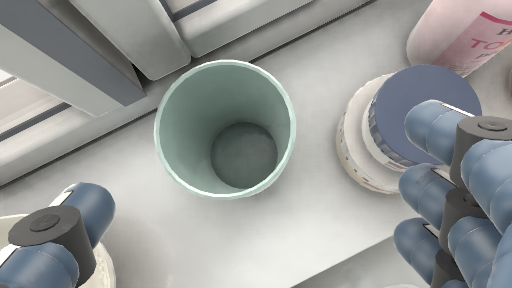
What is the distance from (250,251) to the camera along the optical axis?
0.288m

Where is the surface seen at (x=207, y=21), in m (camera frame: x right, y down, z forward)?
(-0.031, -0.079, 0.242)

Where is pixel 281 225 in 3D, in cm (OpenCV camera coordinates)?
(2.0, 6.3, 28.9)

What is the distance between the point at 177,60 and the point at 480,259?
0.218m

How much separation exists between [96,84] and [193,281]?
0.526ft

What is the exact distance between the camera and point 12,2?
5.84 inches

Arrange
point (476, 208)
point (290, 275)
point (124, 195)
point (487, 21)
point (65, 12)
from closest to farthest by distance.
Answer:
point (476, 208)
point (65, 12)
point (487, 21)
point (290, 275)
point (124, 195)

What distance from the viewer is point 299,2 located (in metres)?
0.267

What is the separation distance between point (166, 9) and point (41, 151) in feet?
0.498

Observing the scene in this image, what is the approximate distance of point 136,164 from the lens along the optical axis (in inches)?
12.10

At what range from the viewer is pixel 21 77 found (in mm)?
194

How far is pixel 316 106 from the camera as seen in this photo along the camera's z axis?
30.4 centimetres

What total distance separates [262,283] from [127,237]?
0.367 ft

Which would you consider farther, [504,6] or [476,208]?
[504,6]

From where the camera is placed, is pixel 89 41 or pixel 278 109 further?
pixel 278 109

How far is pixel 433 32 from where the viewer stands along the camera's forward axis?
0.823 feet

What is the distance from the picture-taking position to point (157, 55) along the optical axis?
0.242 meters

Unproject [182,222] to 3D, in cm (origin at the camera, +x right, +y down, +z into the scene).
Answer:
(-5.8, 6.2, 29.6)

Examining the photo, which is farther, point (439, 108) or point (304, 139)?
point (304, 139)

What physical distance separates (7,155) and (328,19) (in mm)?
270

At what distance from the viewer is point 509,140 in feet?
0.297

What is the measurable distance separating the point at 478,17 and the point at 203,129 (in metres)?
0.185

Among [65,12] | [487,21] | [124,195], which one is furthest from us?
[124,195]
